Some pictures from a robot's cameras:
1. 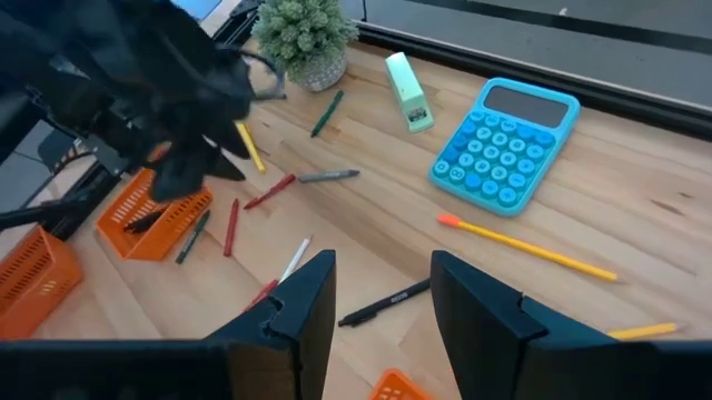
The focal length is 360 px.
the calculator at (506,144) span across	0.112 metres
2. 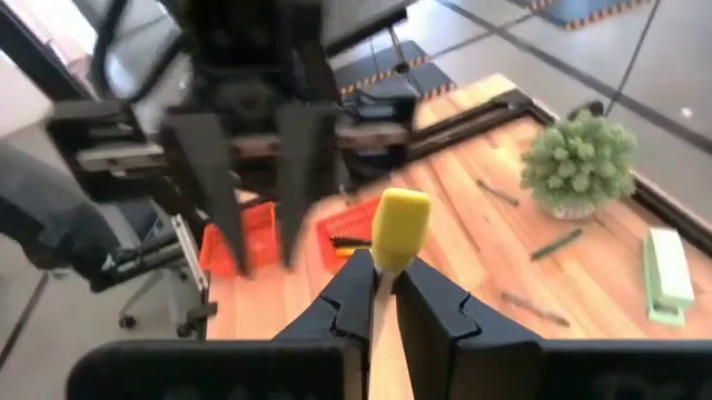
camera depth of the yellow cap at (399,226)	0.079 metres
